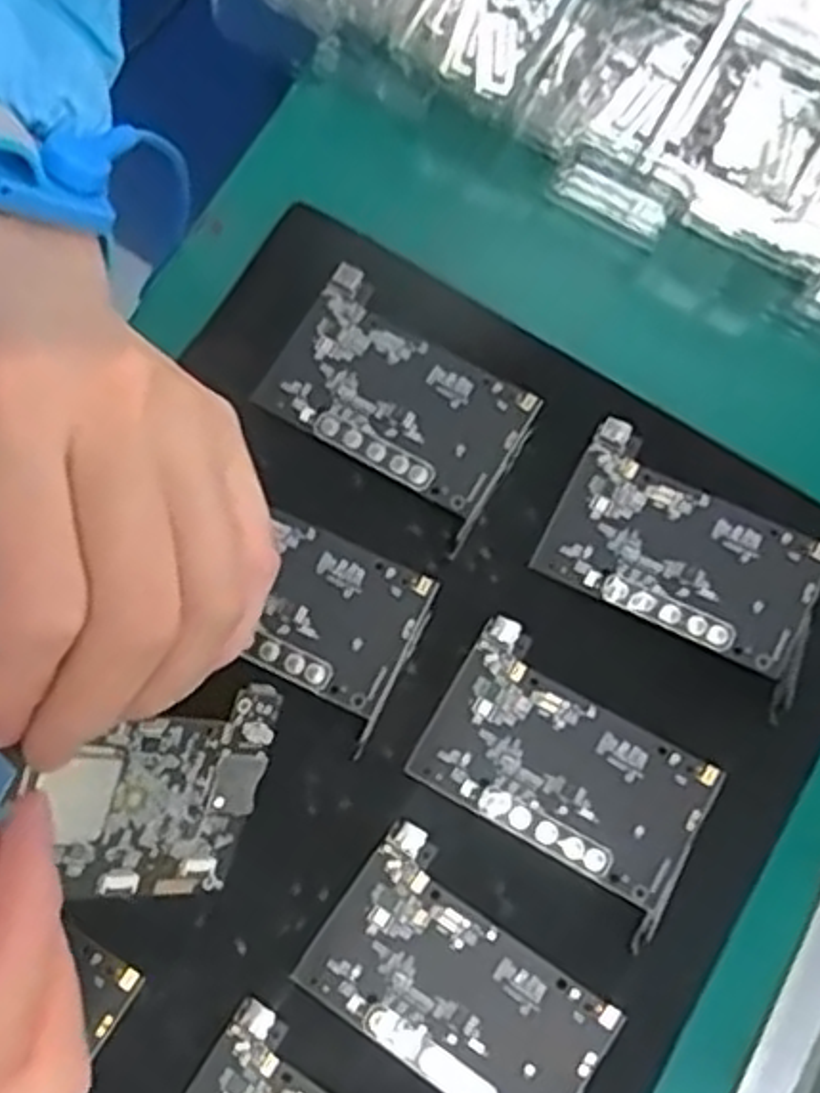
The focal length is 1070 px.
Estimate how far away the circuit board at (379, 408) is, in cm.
36.0
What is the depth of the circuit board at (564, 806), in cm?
33.4
